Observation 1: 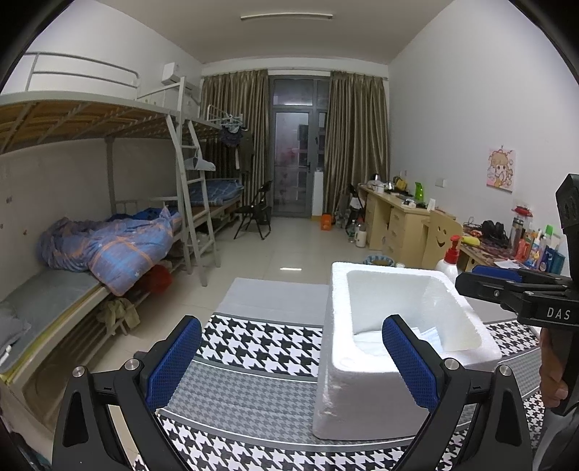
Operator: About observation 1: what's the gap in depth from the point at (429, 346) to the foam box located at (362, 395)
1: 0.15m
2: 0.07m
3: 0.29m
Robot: 2: 0.07m
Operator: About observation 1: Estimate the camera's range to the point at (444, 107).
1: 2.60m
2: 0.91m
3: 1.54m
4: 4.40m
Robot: 3: 1.54m
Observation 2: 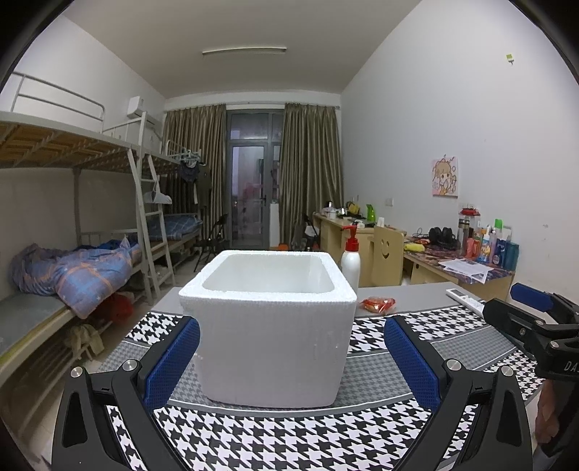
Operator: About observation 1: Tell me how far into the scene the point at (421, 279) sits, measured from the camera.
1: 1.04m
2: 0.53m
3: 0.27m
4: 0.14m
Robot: 3: 0.27m
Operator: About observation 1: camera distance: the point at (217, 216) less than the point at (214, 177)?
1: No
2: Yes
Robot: 2: Yes
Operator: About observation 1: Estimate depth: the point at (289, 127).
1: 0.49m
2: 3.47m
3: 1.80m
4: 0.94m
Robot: 2: 3.47m
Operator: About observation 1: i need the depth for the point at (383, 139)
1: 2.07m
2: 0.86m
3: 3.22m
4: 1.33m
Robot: 3: 3.22m
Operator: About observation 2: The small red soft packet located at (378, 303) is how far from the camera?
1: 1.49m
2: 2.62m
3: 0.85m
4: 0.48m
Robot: 4: 0.48m
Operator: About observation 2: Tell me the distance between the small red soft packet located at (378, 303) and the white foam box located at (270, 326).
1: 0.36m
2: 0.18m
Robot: 1: 0.36m
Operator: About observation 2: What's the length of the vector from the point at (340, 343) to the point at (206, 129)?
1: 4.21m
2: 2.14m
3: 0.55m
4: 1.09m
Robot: 1: 4.21m
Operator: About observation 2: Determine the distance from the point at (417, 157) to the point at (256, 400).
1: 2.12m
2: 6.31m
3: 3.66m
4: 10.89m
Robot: 1: 2.12m
